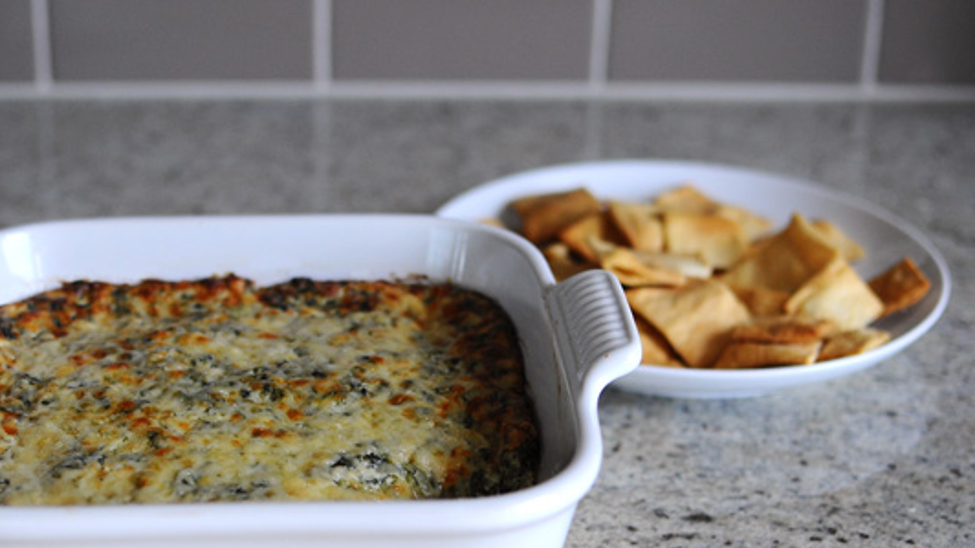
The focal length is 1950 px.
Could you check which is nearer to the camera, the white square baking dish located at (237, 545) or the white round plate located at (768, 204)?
white square baking dish
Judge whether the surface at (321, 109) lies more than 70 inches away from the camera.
No.
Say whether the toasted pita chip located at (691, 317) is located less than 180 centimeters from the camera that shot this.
Yes.
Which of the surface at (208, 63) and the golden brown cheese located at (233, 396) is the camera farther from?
surface at (208, 63)
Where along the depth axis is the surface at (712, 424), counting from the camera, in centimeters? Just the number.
75.2
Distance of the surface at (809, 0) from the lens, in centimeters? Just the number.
116.0
